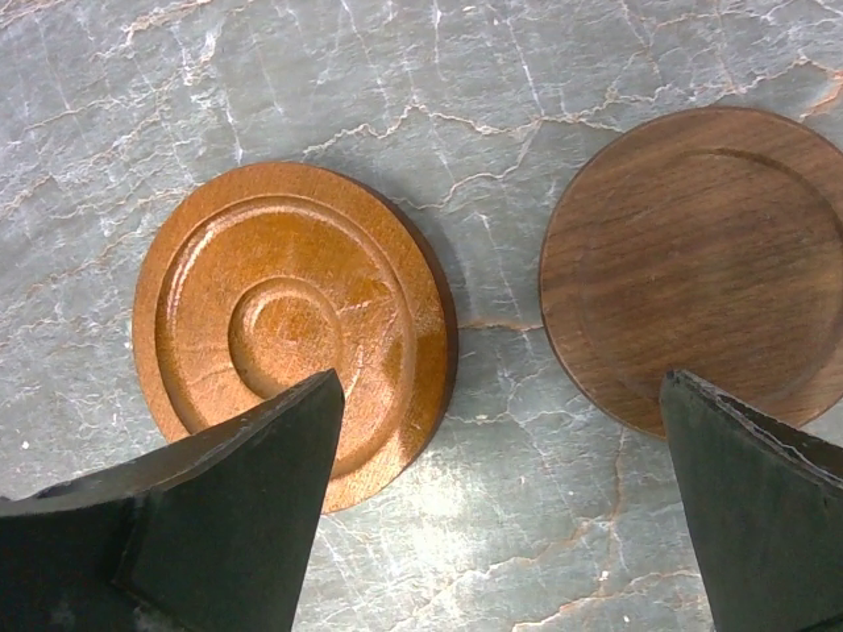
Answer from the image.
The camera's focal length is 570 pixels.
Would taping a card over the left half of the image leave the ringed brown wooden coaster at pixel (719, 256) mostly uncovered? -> yes
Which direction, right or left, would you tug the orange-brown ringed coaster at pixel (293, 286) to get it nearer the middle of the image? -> right
